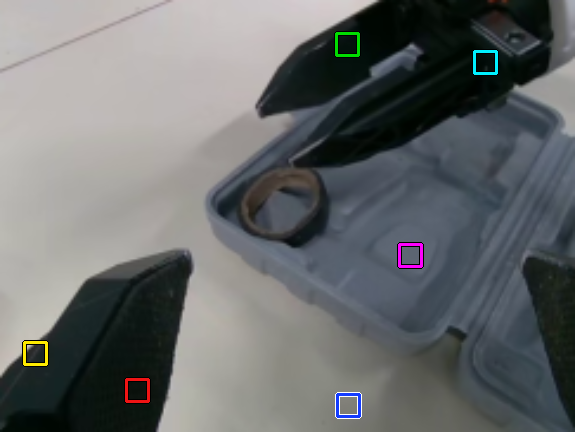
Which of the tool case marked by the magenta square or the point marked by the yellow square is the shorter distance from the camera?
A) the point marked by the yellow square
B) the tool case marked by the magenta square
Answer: A)
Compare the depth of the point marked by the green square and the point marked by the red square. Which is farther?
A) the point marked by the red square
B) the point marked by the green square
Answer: B)
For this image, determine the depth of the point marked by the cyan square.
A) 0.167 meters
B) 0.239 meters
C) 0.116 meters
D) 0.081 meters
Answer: A)
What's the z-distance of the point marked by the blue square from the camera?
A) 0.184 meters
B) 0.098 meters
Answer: A)
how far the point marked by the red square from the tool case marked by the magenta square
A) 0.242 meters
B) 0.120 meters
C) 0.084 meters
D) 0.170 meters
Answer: D)
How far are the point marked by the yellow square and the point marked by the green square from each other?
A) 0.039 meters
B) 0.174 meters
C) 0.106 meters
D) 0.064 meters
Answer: B)
